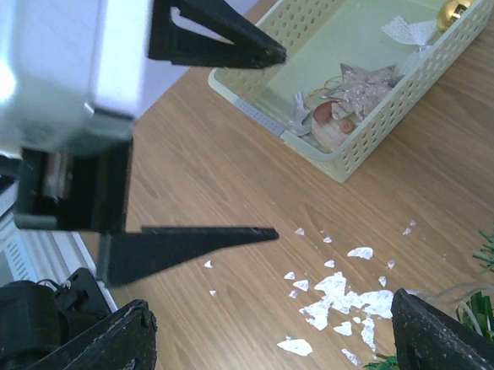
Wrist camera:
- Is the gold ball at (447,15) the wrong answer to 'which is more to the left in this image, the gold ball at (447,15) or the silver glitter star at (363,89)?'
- yes
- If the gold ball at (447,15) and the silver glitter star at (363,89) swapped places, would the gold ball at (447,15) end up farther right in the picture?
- no
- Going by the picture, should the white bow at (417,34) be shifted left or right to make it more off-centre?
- right
